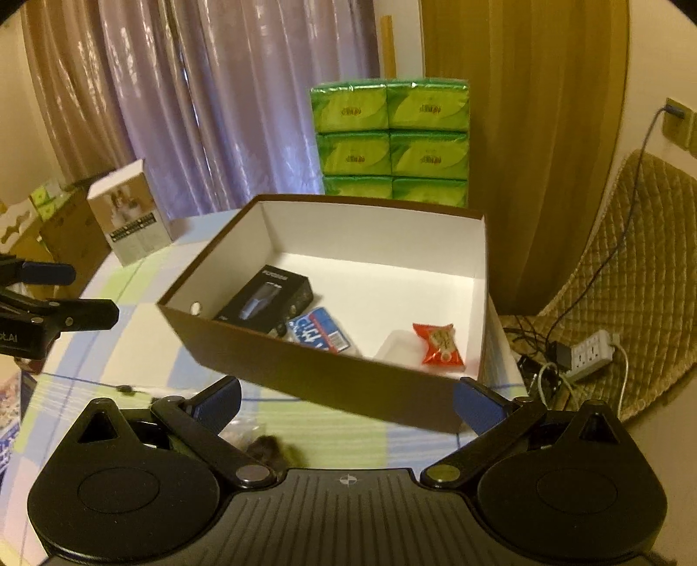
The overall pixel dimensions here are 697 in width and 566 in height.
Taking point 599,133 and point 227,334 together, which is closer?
point 227,334

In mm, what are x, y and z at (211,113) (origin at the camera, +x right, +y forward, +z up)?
(-588, 1168, 812)

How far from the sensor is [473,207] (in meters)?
0.68

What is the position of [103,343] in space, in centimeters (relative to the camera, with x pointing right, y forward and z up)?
(-41.5, 44.3, -7.4)

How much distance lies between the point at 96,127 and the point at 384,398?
1.79 metres

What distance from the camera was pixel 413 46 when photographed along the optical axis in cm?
49.8

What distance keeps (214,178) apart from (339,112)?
1.11 meters

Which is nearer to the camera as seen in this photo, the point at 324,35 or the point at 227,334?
the point at 227,334

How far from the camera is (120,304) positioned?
1.659 feet

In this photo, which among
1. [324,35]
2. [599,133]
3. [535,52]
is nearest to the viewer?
[535,52]

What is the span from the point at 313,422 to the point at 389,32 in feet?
2.93

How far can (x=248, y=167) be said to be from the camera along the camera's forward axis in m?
1.37

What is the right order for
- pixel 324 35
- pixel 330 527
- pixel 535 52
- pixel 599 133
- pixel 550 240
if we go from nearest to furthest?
pixel 330 527, pixel 535 52, pixel 599 133, pixel 550 240, pixel 324 35

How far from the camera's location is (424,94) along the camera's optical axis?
16.54 inches

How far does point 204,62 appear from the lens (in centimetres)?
100.6

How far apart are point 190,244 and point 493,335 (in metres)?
0.58

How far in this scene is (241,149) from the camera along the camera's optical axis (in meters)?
1.31

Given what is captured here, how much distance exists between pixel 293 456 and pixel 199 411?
10.01 inches

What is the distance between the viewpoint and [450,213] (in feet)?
1.28

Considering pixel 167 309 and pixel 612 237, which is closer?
pixel 167 309

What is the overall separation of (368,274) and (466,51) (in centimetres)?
45.3

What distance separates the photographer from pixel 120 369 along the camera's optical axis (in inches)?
15.88

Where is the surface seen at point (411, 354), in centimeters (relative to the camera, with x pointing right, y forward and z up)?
(7.4, 36.8, -6.2)
